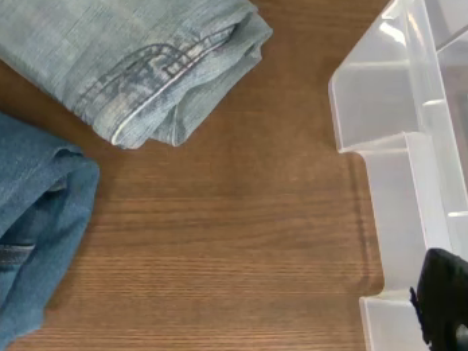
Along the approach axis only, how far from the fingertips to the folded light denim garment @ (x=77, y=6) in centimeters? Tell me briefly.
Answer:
Looks like 22.2 centimeters.
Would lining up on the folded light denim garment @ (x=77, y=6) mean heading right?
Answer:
no
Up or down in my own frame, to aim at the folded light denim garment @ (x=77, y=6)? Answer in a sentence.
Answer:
Camera frame says up.
